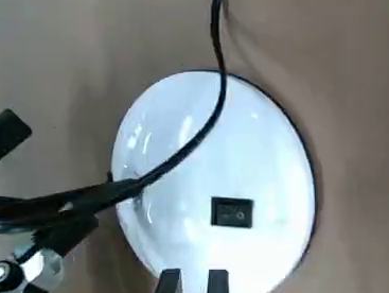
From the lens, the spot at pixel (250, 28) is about 21.7 cm away.
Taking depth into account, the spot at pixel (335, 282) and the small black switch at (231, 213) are 6.4 cm apart.
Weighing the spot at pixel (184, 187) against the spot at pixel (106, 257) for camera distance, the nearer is the spot at pixel (184, 187).
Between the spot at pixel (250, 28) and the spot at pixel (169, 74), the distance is 5.9 cm.
